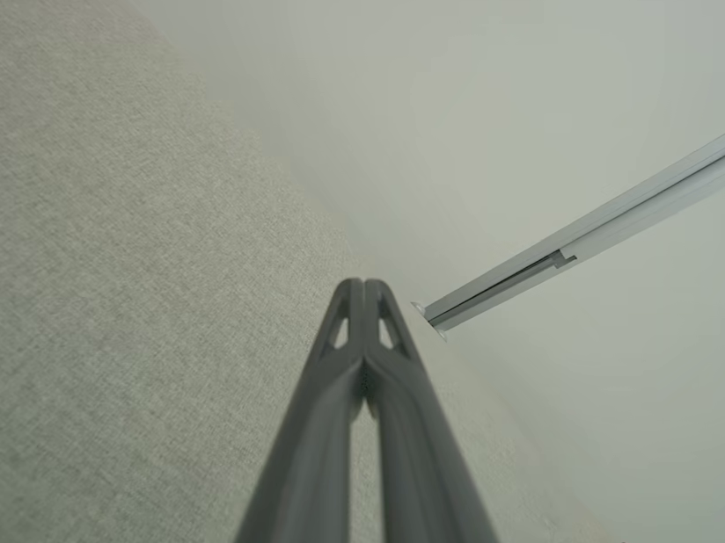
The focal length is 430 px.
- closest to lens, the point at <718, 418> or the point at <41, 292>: the point at <41, 292>
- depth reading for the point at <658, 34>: 21 inches
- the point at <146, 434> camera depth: 7 inches
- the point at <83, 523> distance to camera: 6 inches
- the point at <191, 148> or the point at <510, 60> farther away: the point at <510, 60>
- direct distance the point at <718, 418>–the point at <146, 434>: 38 inches
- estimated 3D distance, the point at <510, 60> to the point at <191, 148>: 18 inches
